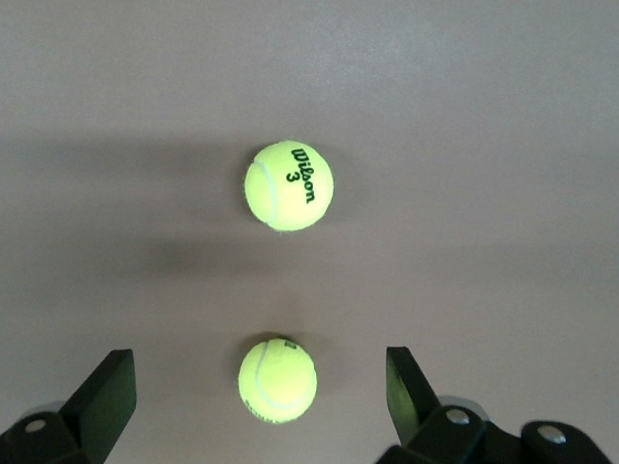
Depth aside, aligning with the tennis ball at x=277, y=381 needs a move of 0.1 inches to the right and 4.2 inches down.
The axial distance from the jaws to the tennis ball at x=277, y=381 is 6.6 inches.
